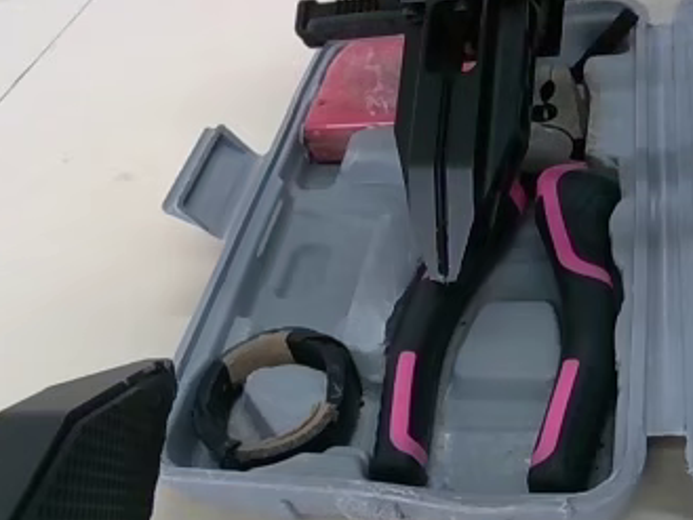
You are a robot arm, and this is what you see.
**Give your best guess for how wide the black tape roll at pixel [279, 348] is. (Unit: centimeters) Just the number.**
4.5

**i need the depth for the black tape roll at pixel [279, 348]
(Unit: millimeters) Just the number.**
226

